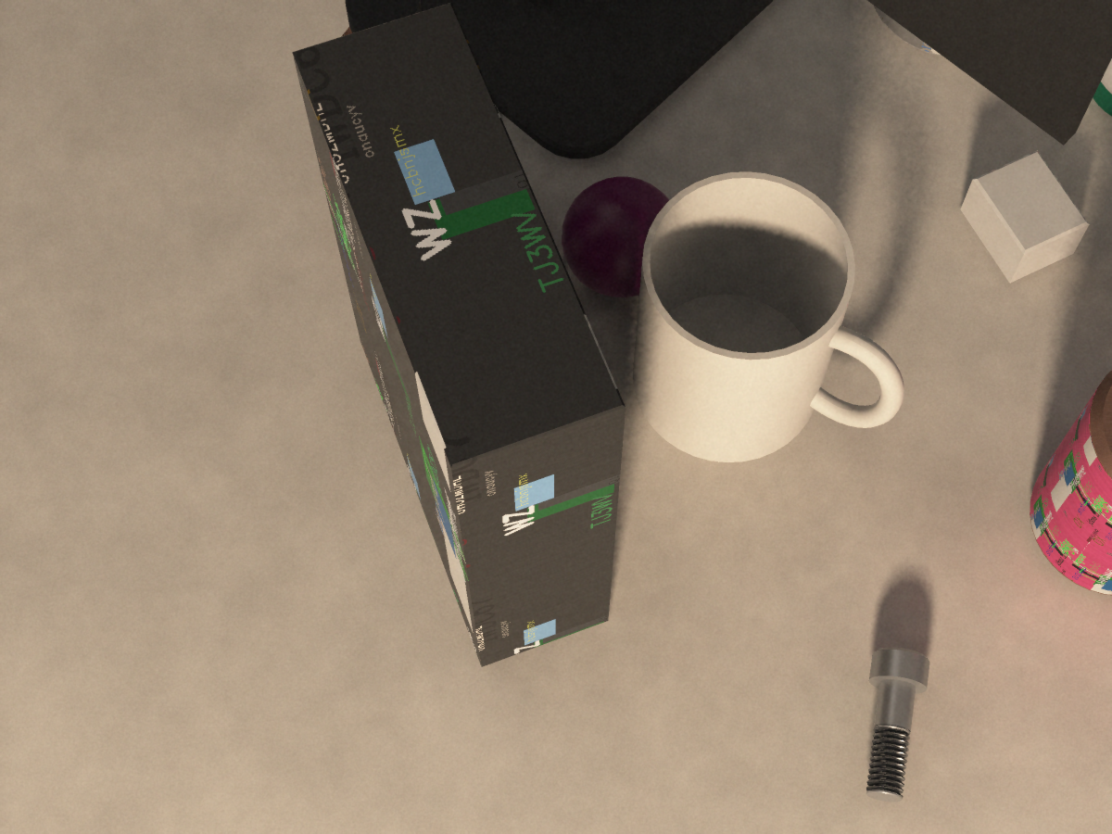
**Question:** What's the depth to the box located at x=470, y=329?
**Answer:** About 59.5 centimeters

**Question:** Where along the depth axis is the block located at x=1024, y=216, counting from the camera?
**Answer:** About 84.9 centimeters

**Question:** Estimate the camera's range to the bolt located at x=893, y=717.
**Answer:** About 76.6 centimeters

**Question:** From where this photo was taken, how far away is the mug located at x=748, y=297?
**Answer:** About 86.3 centimeters

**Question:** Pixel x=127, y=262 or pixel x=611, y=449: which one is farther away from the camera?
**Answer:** Pixel x=127, y=262

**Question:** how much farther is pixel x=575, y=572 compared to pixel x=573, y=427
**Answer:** About 13.8 centimeters

